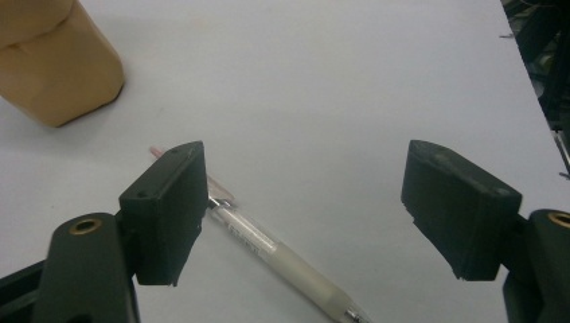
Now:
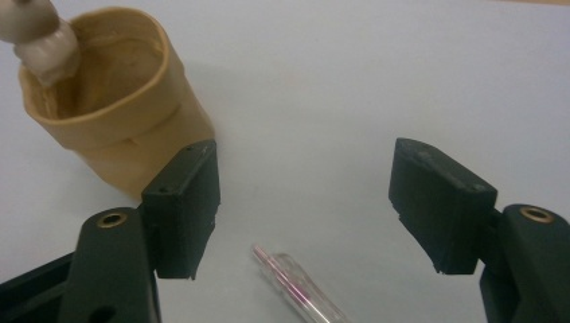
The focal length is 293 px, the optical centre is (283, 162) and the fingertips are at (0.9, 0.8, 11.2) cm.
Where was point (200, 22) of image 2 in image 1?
out of view
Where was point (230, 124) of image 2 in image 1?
[141, 62]
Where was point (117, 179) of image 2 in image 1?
[19, 95]
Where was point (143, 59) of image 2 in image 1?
out of view
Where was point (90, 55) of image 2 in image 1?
out of view
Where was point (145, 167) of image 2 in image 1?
[44, 82]
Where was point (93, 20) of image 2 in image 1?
out of view
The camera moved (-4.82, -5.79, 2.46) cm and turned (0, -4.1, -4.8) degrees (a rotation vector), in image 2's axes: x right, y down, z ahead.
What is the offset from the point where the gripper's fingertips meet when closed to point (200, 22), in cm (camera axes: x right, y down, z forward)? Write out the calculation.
Match in image 1: out of view, so can't triangulate
Estimated depth ≈ 27.0 cm
Right of the camera = (x - centre x) · depth / focal length = (200 - 283) · 27.0 / 293 = -7.6 cm
Down from the camera = (y - centre y) · depth / focal length = (22 - 162) · 27.0 / 293 = -12.9 cm
From the fingertips = (right, down, depth) - fingertips = (-7.6, -12.9, 27.0) - (0.9, 0.8, 11.2) = (-8.5, -13.7, 15.8) cm
If I closed now, would that point be between the fingertips? no
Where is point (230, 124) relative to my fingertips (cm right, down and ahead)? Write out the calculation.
Match in image 1: (141, 62)
Lens distortion: small
Without the rotation = (141, 62) rotated by (0, 4.1, 4.8) degrees = (175, 55)
Parallax in y = 55 - 124 = -69 px
Pixels from centre = 55 - 162 = -107 px
Depth = (focal length · move down - pixels from centre · move ahead) / parallax = (293 · (-5.79) - (-107) · 2.46) / (-69) = (-1696.47 - (-263.22)) / (-69) = -1433.25 / (-69) = 20.8 cm
Right of the camera = (x - centre x) · depth / focal length = (230 - 283) · 20.8 / 293 = -3.8 cm
Down from the camera = (y - centre y) · depth / focal length = (124 - 162) · 20.8 / 293 = -2.7 cm
From the fingertips = (right, down, depth) - fingertips = (-3.8, -2.7, 20.8) - (0.9, 0.8, 11.2) = (-4.7, -3.5, 9.6) cm
If I closed now, would that point be between the fingertips? no
